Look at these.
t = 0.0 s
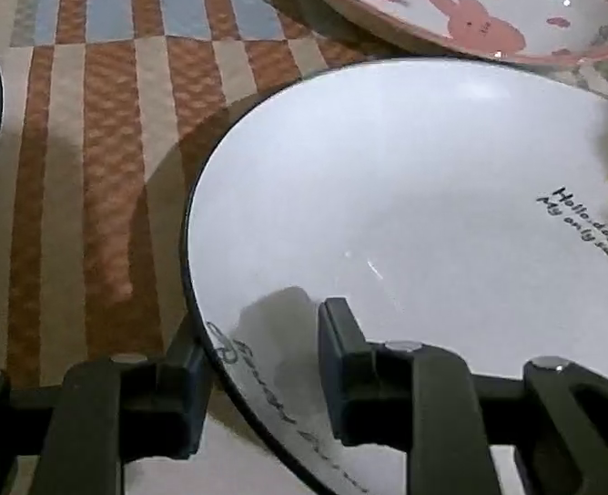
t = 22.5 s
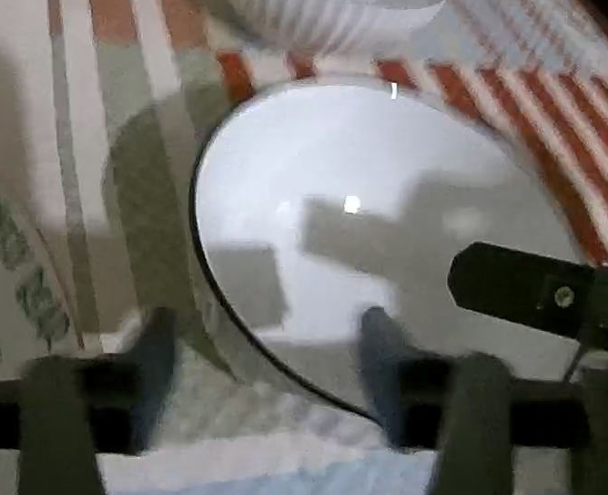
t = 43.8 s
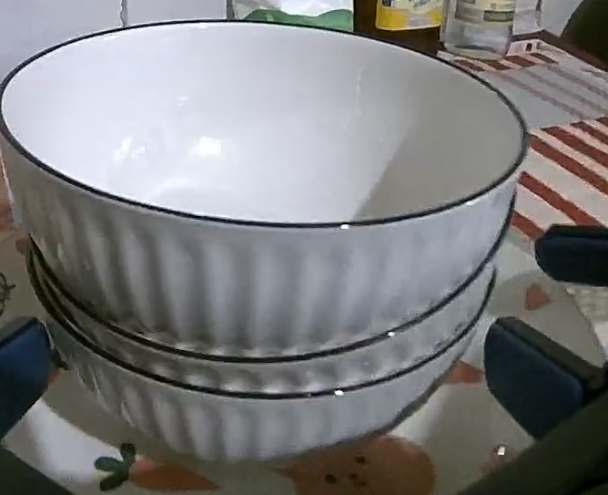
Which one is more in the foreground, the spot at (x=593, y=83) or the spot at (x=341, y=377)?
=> The spot at (x=341, y=377)
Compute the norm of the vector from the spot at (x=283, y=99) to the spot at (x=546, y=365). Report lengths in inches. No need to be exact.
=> Roughly 4 inches
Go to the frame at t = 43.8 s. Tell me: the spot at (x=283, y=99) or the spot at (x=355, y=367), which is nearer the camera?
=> The spot at (x=355, y=367)
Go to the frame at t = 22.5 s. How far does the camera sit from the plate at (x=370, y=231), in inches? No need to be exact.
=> Roughly 9 inches
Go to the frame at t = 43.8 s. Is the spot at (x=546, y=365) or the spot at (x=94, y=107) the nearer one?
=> The spot at (x=546, y=365)
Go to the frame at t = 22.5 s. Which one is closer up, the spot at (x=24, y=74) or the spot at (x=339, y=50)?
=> The spot at (x=24, y=74)
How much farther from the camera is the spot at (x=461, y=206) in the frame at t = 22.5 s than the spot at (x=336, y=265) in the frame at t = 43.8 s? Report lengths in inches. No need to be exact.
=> 5 inches
